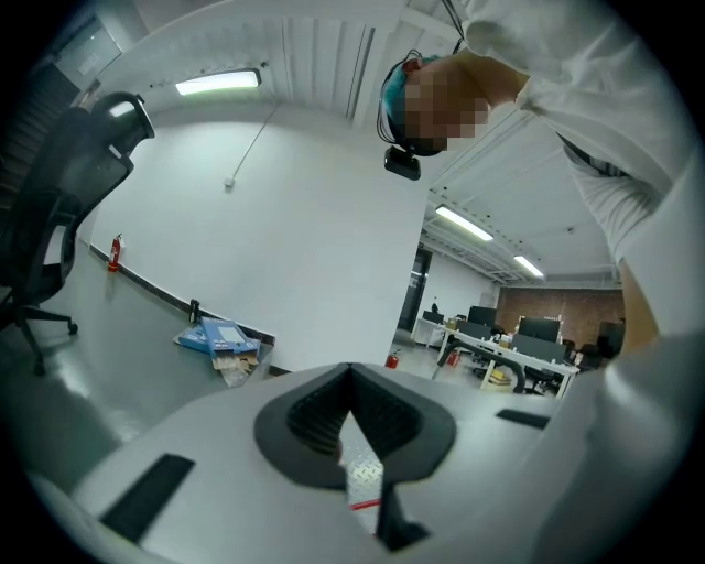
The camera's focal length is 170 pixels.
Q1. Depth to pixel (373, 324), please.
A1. 145.1 centimeters

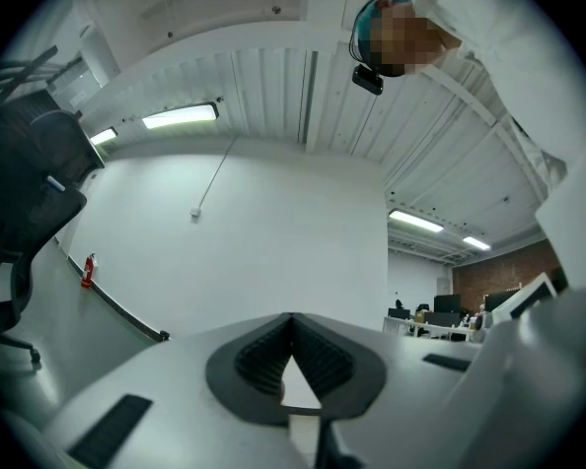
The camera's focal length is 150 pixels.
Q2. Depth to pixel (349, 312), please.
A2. 108.2 centimeters

